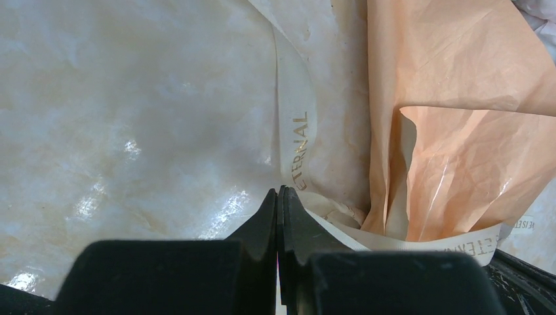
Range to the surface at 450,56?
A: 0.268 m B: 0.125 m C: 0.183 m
C
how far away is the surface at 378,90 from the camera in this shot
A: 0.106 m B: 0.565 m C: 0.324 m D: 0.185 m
D
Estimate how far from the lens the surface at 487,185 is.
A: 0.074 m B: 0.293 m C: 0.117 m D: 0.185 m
D
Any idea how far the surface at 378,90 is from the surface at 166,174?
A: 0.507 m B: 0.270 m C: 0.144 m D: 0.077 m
C
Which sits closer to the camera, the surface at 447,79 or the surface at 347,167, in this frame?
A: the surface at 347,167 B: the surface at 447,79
B
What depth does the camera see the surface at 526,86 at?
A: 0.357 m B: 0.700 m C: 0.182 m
C
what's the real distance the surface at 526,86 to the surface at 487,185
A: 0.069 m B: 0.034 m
A
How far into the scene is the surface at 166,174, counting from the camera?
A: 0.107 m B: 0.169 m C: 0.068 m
B
